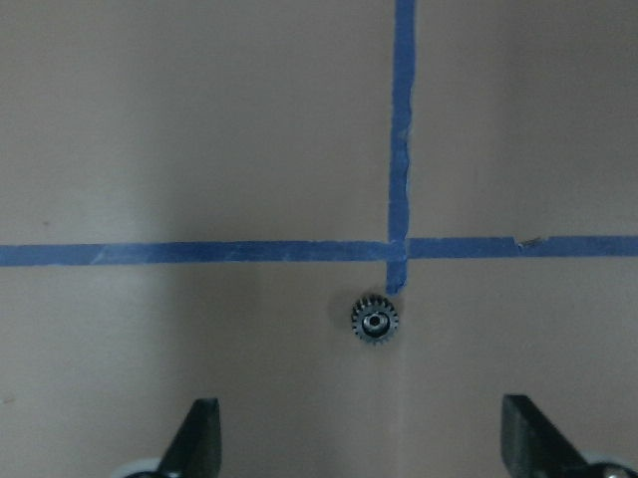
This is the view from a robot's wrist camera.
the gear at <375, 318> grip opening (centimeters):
2.2
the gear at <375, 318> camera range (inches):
8.6
